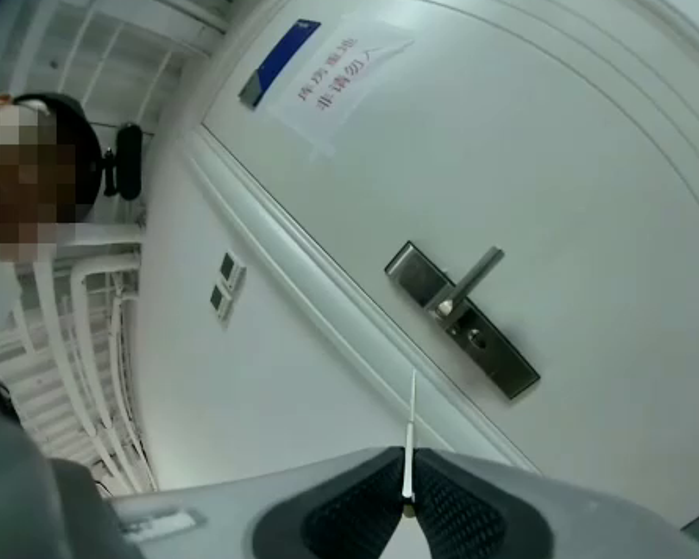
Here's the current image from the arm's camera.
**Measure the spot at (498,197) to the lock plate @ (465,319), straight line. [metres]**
0.203 m

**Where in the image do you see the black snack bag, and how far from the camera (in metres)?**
I can't find the black snack bag in this picture.

